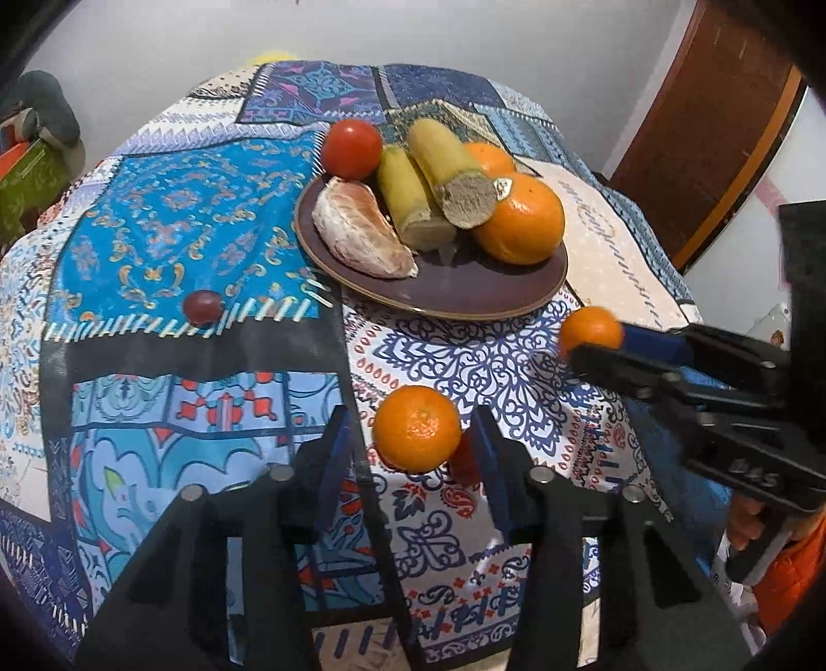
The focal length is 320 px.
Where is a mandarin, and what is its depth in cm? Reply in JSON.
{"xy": [417, 429], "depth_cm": 11.9}
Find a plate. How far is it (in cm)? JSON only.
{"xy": [465, 294], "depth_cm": 18.4}
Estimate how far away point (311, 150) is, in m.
0.251
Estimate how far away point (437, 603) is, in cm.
9.6
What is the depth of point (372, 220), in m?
0.183
